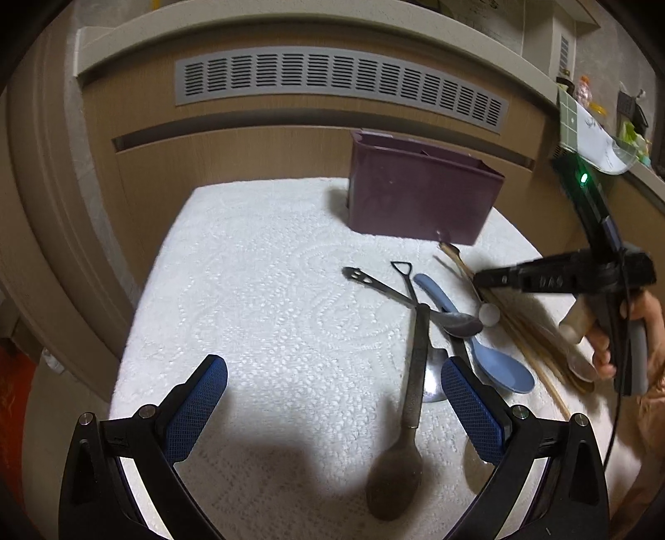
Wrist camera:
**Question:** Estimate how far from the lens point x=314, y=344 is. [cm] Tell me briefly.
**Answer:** In this image, the depth of point x=314, y=344 is roughly 18.4 cm.

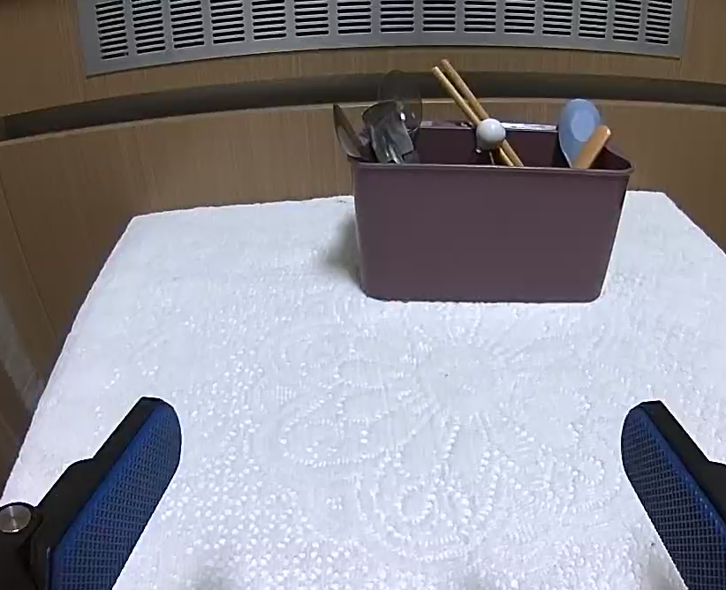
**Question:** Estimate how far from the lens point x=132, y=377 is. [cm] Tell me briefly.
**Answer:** In this image, the depth of point x=132, y=377 is roughly 33.1 cm.

